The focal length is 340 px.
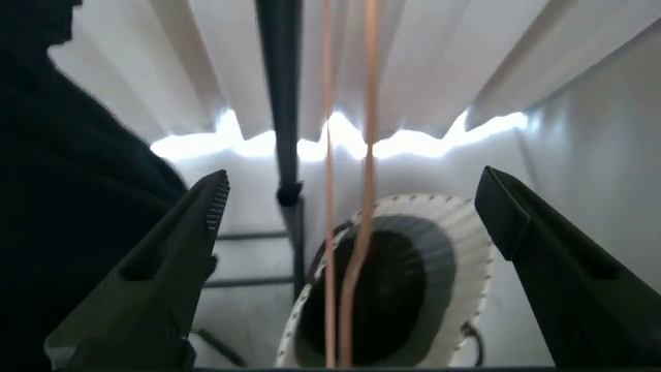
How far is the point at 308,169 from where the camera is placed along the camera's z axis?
1.191m

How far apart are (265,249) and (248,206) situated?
6.29 inches

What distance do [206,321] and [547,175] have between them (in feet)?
4.291

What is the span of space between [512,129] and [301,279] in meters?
1.029

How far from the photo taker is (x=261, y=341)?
1033mm

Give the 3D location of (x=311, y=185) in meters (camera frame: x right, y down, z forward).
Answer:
(-0.059, 0.004, 1.180)

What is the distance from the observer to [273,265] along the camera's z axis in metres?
1.107

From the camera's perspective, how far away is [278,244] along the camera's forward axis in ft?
3.697

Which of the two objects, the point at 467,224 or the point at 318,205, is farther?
the point at 318,205

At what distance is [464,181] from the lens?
128.7cm

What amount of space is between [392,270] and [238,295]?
49.7 centimetres

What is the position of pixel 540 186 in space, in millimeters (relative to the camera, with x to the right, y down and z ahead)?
(819, 9, 1277)

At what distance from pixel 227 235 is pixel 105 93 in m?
0.539

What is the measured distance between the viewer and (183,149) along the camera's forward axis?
3.851 ft

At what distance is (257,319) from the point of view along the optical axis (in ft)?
3.449

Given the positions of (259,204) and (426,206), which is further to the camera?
(259,204)

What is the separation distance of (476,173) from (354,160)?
49.0 cm

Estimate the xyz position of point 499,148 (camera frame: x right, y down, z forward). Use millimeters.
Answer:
(679, -142, 1320)

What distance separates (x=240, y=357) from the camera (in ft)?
3.334

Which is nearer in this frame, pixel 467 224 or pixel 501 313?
pixel 467 224

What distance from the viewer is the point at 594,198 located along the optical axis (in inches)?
42.65
